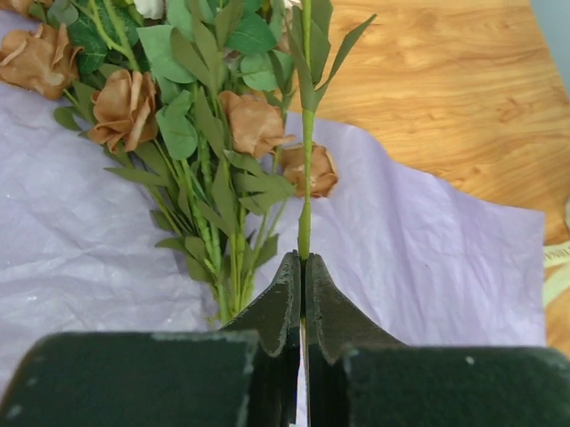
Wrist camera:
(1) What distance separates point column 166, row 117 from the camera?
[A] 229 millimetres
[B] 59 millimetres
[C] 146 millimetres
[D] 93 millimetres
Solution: A
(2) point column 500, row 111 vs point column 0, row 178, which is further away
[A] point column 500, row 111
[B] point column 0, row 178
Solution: A
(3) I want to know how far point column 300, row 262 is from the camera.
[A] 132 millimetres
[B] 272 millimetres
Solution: A
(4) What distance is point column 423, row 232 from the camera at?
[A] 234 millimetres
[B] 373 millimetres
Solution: B
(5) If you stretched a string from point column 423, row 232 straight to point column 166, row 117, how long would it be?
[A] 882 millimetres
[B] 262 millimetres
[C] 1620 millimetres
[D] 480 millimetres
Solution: B
